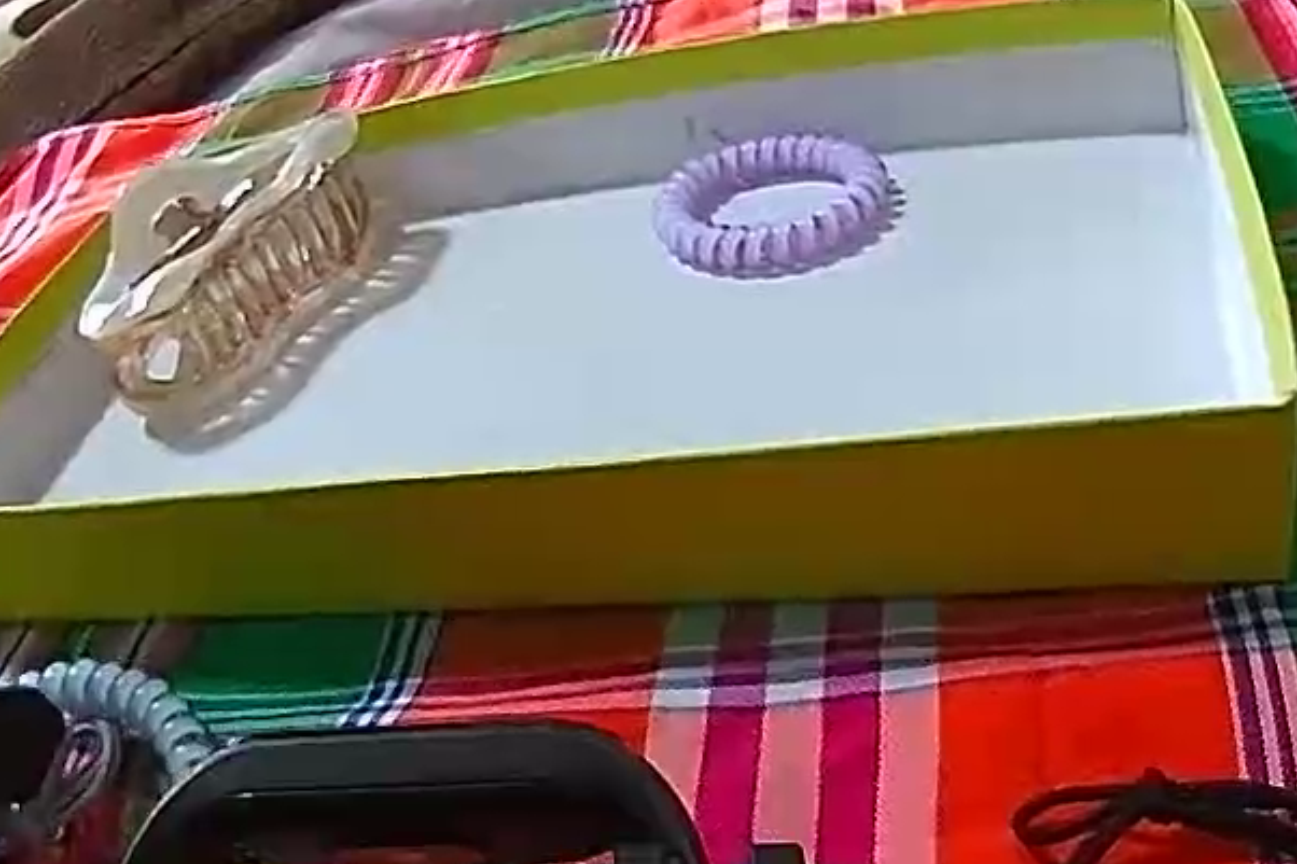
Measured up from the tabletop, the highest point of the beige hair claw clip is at 0.03 m.
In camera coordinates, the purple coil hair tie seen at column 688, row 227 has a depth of 0.28 m.
